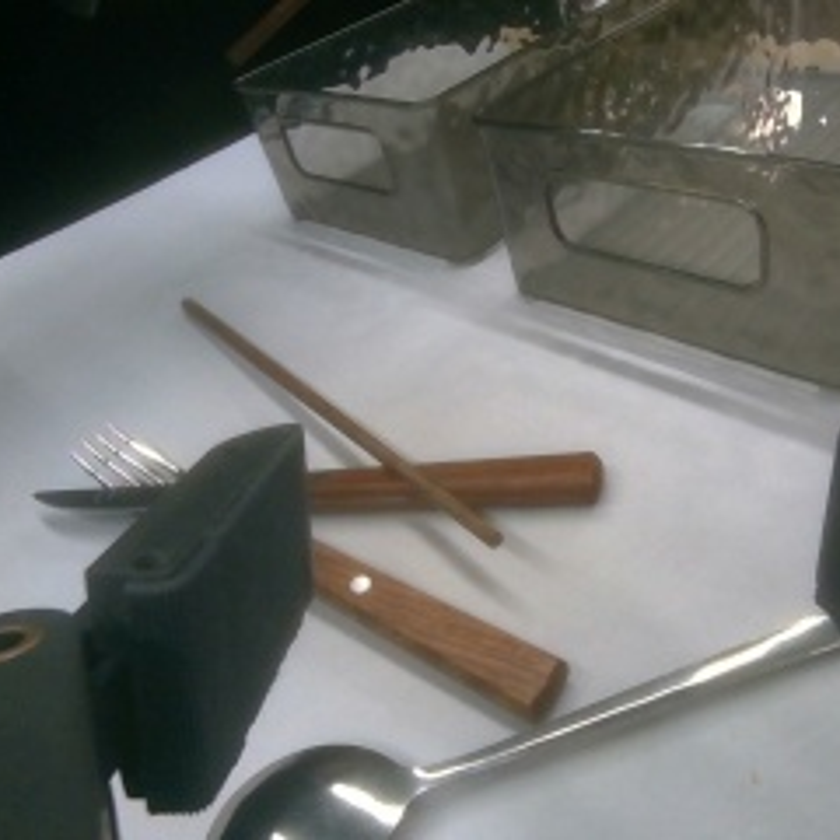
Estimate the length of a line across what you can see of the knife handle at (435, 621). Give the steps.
Real size: about 1.4 cm
Edge pixels: (420, 652), (445, 602)
Size in pixels = sqrt((445 - 420)^2 + (652 - 602)^2) = 56 px
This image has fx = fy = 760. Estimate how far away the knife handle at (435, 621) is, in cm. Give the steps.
Depth = focal length * real size / size in pixels = 760 * 1.4 / 56 = 19.0 cm
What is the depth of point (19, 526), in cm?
28.0
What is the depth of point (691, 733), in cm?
17.3
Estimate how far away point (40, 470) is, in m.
0.303
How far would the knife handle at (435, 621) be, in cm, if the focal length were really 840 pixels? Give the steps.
Depth = focal length * real size / size in pixels = 840 * 1.4 / 56 = 21.0 cm
